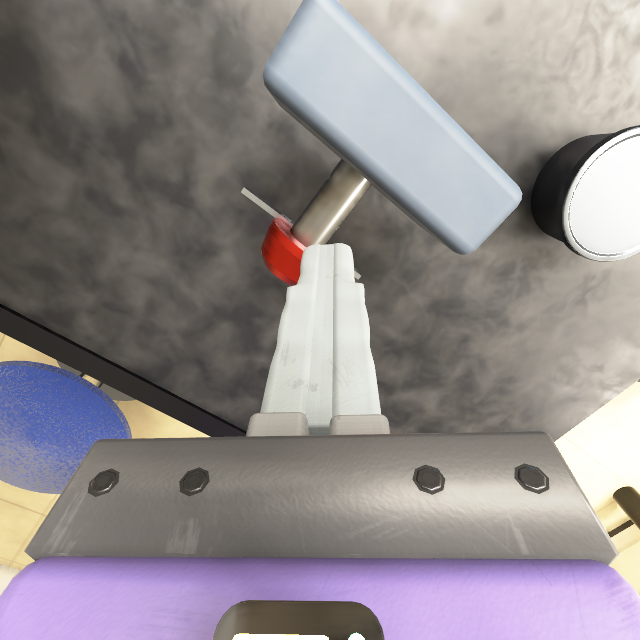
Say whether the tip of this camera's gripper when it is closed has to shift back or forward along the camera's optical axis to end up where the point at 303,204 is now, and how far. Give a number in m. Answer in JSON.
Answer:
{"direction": "forward", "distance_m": 0.185}

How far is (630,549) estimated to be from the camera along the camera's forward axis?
1790mm

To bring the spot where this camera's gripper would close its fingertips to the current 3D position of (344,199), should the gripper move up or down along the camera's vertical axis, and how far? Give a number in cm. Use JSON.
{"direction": "up", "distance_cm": 5.0}

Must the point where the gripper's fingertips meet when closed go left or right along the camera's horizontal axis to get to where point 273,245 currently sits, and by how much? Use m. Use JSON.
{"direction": "left", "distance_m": 0.034}

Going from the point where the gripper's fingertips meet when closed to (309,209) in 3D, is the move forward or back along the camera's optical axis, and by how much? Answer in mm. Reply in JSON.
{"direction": "forward", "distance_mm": 74}

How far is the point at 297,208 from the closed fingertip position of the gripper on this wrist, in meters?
0.205

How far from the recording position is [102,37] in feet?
0.946

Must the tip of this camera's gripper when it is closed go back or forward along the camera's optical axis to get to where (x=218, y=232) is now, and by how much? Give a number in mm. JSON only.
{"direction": "forward", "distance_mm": 194}

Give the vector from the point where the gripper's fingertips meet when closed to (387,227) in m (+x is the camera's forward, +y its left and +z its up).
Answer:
(0.198, -0.064, 0.066)

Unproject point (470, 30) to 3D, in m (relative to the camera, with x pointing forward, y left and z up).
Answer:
(0.295, -0.122, 0.235)

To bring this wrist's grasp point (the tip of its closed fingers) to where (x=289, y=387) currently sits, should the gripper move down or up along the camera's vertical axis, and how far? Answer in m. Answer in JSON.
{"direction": "down", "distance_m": 0.043}

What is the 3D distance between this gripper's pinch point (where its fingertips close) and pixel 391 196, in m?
0.054

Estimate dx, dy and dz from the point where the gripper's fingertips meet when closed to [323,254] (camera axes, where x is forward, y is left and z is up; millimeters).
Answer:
(-14, 2, 1)

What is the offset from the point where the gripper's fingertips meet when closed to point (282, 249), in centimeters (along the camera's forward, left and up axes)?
(6.9, 2.8, 1.9)

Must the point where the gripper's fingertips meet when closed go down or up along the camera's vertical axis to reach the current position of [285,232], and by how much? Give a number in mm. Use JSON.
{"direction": "up", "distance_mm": 31}

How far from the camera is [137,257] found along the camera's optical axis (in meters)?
0.368

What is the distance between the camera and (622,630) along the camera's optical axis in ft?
0.128

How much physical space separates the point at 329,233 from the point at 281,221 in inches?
1.47

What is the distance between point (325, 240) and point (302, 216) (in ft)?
0.073

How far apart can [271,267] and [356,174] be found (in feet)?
0.265
